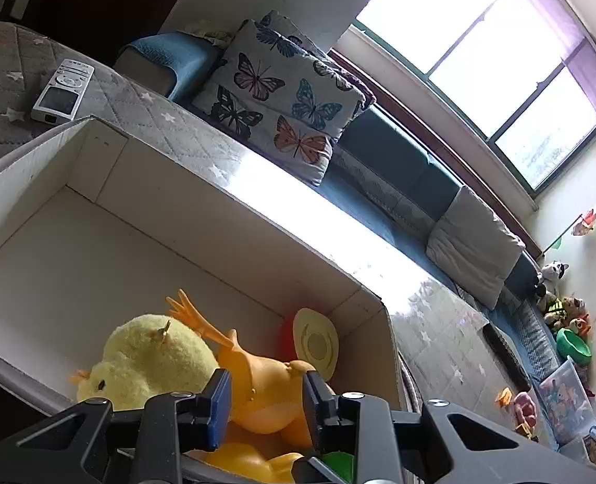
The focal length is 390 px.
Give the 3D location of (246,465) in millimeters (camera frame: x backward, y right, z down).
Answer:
(-159, -23, 104)

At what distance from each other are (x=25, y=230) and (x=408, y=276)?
514mm

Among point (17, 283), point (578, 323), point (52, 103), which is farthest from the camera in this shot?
point (578, 323)

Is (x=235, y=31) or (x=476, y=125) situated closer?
(x=235, y=31)

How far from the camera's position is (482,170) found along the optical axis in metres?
2.525

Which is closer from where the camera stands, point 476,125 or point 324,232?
point 324,232

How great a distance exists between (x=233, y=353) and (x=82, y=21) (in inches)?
89.01

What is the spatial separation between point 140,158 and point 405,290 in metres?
0.409

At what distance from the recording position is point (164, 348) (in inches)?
6.44

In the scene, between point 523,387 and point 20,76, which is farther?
point 523,387

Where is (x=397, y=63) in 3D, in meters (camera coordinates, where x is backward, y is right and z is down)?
(-2.220, 0.641, -1.139)

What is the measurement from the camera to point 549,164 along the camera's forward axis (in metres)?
2.608

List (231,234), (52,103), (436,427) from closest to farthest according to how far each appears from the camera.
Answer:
(436,427) < (231,234) < (52,103)

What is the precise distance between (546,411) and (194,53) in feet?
7.394

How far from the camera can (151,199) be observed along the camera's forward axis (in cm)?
26.5

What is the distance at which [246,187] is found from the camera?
45.4 centimetres

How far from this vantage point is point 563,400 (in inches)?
59.88

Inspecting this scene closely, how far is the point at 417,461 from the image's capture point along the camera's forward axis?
86 millimetres

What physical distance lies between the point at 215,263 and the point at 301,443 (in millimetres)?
150

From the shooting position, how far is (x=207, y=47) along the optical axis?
1.326 meters

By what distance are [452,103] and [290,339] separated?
2653mm

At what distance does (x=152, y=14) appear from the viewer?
1656mm

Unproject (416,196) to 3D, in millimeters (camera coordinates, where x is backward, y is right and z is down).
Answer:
(-1918, 604, -241)
